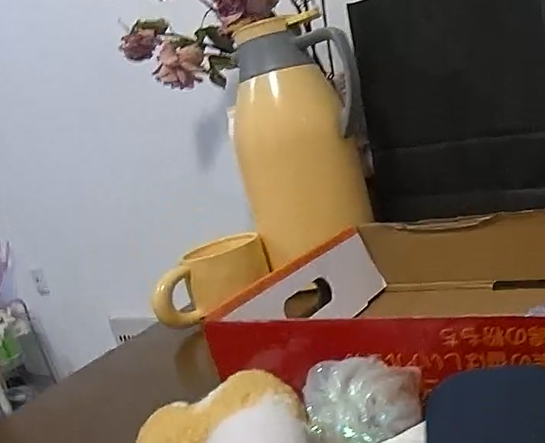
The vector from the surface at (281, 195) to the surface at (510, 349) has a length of 396 mm.
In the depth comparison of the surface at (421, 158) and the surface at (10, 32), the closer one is the surface at (421, 158).
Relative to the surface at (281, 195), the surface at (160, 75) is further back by 110 mm.
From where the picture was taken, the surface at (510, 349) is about 257 mm away.
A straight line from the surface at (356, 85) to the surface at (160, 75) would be 278 mm long.
